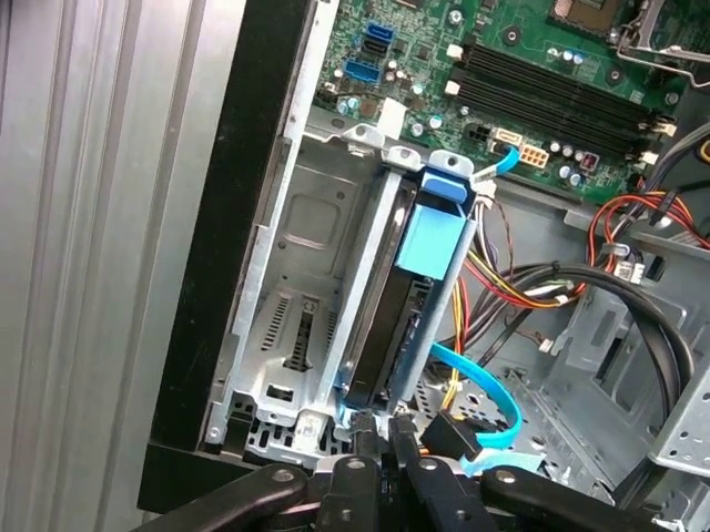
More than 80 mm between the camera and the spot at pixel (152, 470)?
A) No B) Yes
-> B
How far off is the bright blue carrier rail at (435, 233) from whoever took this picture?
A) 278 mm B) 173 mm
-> B
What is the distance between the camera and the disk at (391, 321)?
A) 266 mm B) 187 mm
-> B
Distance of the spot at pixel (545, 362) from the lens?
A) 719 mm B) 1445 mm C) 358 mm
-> C
